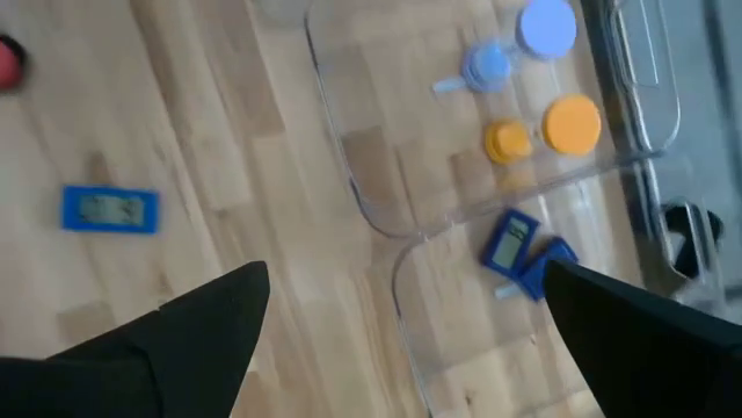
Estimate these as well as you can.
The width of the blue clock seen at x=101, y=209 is 0.035 meters.
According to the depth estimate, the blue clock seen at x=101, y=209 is 0.291 meters from the camera.
